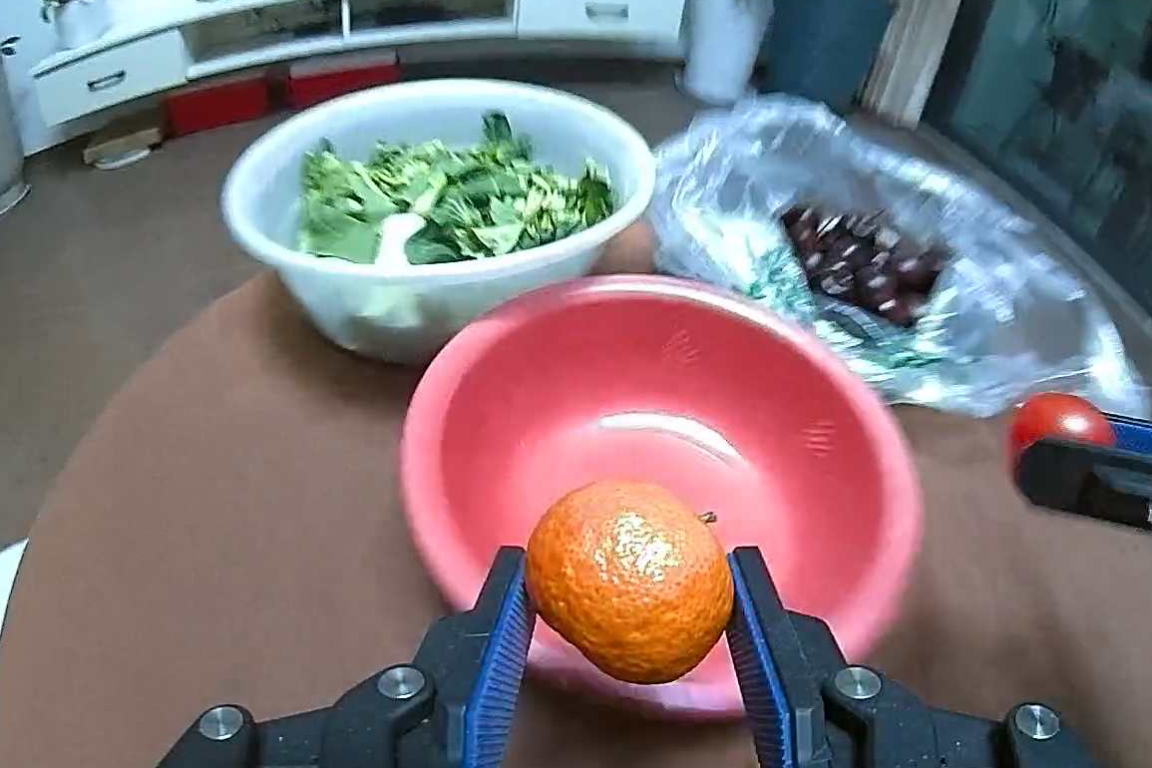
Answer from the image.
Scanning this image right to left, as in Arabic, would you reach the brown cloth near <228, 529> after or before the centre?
After.
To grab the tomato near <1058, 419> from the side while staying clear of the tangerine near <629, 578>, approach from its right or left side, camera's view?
Right.
